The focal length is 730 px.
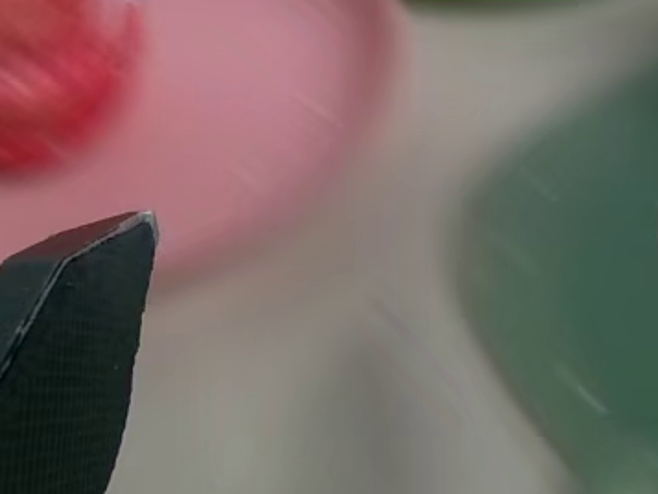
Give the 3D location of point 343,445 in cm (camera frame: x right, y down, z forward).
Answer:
(0.3, 4.5, 16.9)

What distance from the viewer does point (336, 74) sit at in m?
0.24

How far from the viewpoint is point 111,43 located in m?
0.22

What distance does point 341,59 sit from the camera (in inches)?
9.80

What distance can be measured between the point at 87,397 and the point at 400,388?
10.9 cm

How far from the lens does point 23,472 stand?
0.07m

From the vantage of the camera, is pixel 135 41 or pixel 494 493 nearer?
pixel 494 493

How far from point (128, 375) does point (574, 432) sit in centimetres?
11.0

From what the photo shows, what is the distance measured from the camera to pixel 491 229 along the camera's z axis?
0.671 ft

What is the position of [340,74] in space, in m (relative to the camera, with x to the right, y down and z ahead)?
(0.004, -0.059, 0.245)

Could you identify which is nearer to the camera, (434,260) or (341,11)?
(434,260)

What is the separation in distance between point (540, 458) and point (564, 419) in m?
0.01

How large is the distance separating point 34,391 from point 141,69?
0.21m

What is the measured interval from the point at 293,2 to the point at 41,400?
22.9cm

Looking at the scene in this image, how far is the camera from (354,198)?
0.710 feet

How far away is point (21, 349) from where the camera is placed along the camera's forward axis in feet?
0.22

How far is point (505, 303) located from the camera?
0.621 feet

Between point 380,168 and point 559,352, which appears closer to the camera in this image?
point 559,352

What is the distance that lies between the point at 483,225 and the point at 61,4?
13.6 centimetres

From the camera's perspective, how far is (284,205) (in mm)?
215

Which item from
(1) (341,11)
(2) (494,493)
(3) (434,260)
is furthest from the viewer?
(1) (341,11)

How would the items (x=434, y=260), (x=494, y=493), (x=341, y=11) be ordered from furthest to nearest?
(x=341, y=11), (x=434, y=260), (x=494, y=493)

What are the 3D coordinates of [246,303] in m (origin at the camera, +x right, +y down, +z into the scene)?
(-0.022, 0.015, 0.196)
